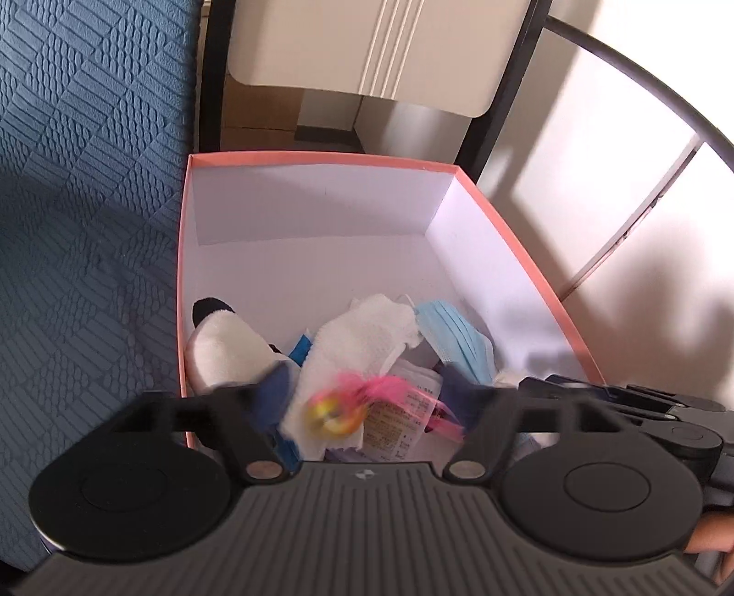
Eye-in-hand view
Quick one: depth of the white cloth @ column 363, row 335?
[a] 133 millimetres
[b] 275 millimetres
[b]
Quick one: depth of the blue quilted sofa @ column 83, row 206?
[a] 174 millimetres
[b] 286 millimetres
[b]
Quick one: depth of the blue face mask @ column 454, row 330?
[a] 318 millimetres
[b] 611 millimetres
[c] 1174 millimetres
[a]
Quick one: depth of the panda plush @ column 220, row 344?
[a] 49 millimetres
[b] 172 millimetres
[c] 74 millimetres
[d] 113 millimetres
[b]
Quick one: depth of pixel column 304, row 271?
[a] 375 millimetres
[b] 1632 millimetres
[c] 3401 millimetres
[d] 783 millimetres
[a]
Quick one: depth of the pink-rimmed white box @ column 509, row 239?
[a] 55 millimetres
[b] 329 millimetres
[c] 100 millimetres
[d] 182 millimetres
[b]
Depth to pixel column 547, row 82, please.
[a] 185 millimetres
[b] 85 millimetres
[c] 882 millimetres
[d] 404 millimetres
[d]
The blue quilted sofa @ column 83, row 206 is how far from the blurred yellow-and-pink feather toy @ column 340, row 408?
[a] 605 millimetres
[b] 1687 millimetres
[c] 1010 millimetres
[d] 362 millimetres
[d]
